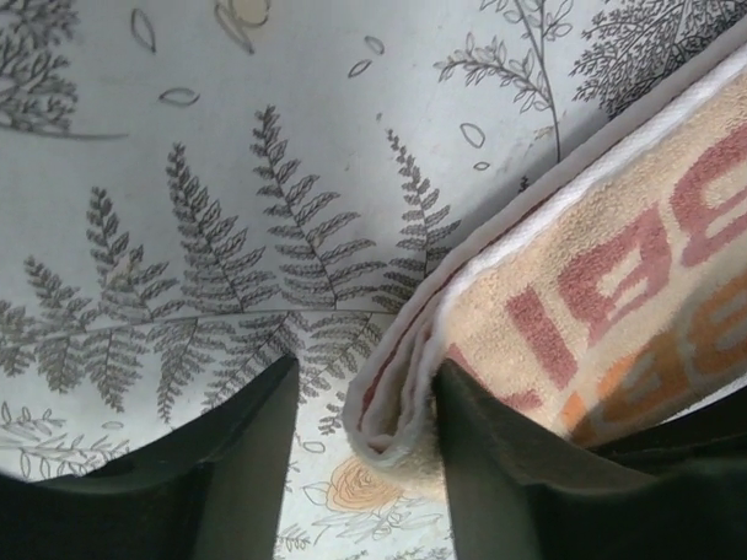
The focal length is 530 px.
> Checking alignment with the towel at [664, 270]: does the arm go left or right?
right
> Report the distance the towel at [664, 270] lies ahead of the fingertips along the gripper's heading. Answer in centimeters. Roughly is fine. Write numbers in words.
three centimetres
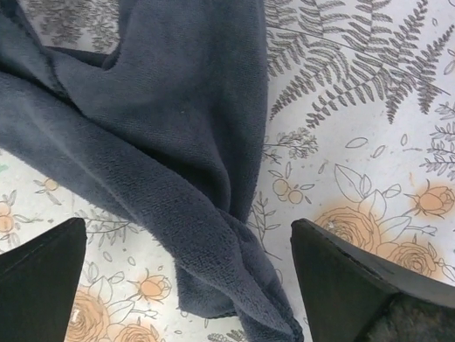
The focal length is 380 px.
> Checking alignment with the dark grey-blue cloth towel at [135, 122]: does the arm go left or right?
left
> Report the distance the dark grey-blue cloth towel lies ahead of the fingertips along the gripper's heading. Answer in centimeters. Roughly is fine. Write numbers in words.
six centimetres
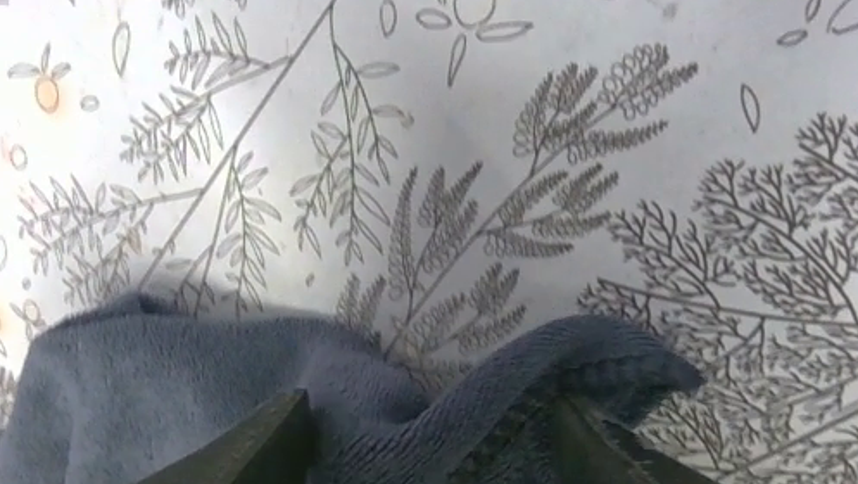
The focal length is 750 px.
> Checking alignment with the floral-print covering: does the arm go left or right?
right
> Report the distance the floral-print covering lies ahead of the fingertips along the gripper's heading. Answer in centimeters. Roughly is fine. Write numbers in words.
two centimetres
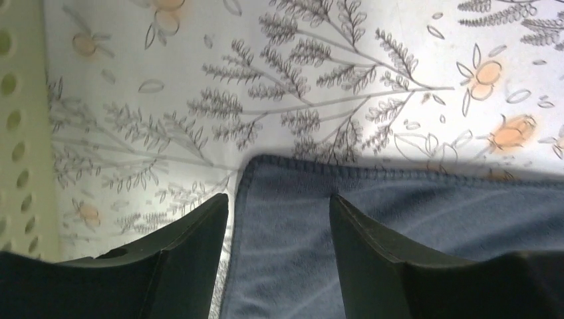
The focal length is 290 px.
> Checking alignment with the dark grey-blue cloth towel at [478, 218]: does the arm go left or right?
right
> Report the distance the floral-print covering lies ahead of the fingertips along the gripper's heading. Answer in centimeters. Roughly is fine. Write numbers in words.
three centimetres
